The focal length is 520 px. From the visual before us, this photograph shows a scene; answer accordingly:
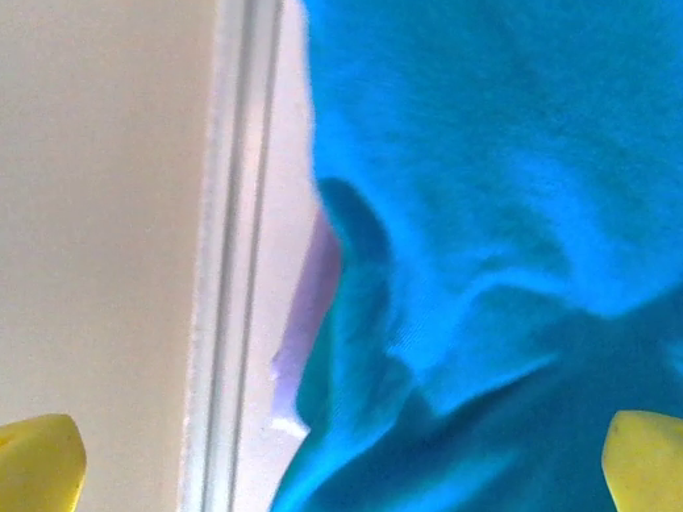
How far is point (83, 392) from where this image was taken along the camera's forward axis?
222 mm

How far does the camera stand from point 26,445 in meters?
0.079

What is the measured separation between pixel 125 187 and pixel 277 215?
0.226 feet

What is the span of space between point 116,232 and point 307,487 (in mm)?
141

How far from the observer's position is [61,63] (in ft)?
0.618

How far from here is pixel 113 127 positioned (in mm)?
212

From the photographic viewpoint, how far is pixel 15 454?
77 millimetres

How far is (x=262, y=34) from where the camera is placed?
220mm

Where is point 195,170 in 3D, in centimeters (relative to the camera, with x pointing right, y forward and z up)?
(-7.1, 25.1, 4.2)

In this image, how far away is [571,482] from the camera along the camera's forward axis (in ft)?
0.394

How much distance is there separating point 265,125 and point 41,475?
166 millimetres

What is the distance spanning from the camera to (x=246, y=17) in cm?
22.5

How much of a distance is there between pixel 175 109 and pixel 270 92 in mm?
51

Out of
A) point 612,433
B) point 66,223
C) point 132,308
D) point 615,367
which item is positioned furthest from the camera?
point 132,308

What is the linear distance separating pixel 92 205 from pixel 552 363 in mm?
182

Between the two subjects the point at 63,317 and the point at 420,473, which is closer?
the point at 420,473

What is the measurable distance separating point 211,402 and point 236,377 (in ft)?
0.068

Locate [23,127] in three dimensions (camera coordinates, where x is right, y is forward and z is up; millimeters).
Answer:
(-113, 180, 46)

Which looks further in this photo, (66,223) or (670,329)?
(66,223)

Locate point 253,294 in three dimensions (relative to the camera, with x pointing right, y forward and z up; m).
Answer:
(-0.038, 0.225, -0.017)

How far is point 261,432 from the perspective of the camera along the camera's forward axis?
222 mm

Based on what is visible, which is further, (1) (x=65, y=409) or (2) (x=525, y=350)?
(1) (x=65, y=409)

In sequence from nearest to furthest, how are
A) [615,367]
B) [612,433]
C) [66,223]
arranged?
1. [612,433]
2. [615,367]
3. [66,223]
